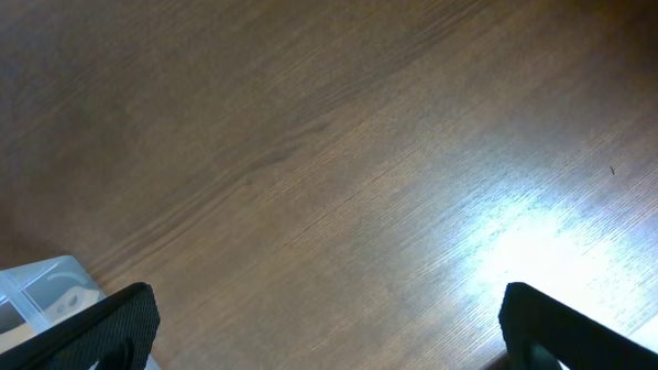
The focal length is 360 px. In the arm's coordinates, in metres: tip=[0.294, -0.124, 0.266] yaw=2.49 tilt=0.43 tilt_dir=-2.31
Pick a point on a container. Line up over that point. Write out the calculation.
Container: at (30, 296)
Going straight down, the gripper lands at: (314, 203)
Error right in the picture ≈ -0.224 m
Error up in the picture ≈ -0.065 m
Picture right, in the arm's axes = (cos(yaw), sin(yaw)) = (cos(2.49), sin(2.49)) = (-0.795, 0.606)
Picture up, in the arm's axes = (-sin(yaw), cos(yaw)) = (-0.606, -0.795)
Move = error right · picture right + error up · picture up = -0.224 · (-0.795, 0.606) + (-0.065) · (-0.606, -0.795) = (0.217, -0.084) m
New position = tip + move = (0.294, -0.124) + (0.217, -0.084) = (0.511, -0.208) m
Length of the move = √(0.217² + (-0.084)²) = 0.233 m
Lined up before the move (within 0.02 m)? 0.233 ≥ 0.02, so no
